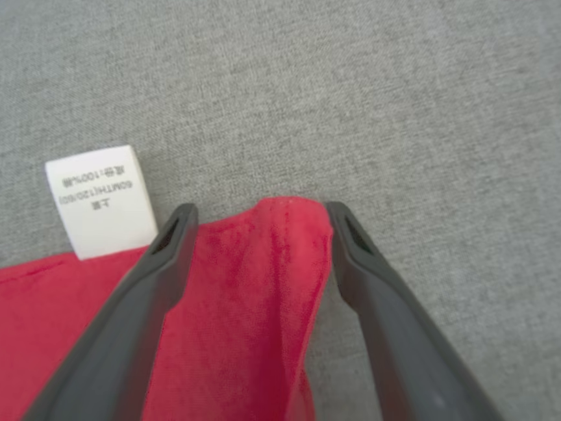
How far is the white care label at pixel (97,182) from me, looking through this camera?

The camera is 9.2cm from the white care label at pixel (97,182).

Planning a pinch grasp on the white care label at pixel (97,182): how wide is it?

About 2.6cm, judging by the image.

